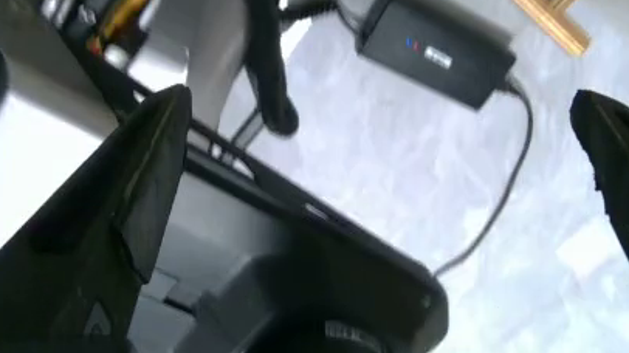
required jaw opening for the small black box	12 centimetres
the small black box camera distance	68 centimetres
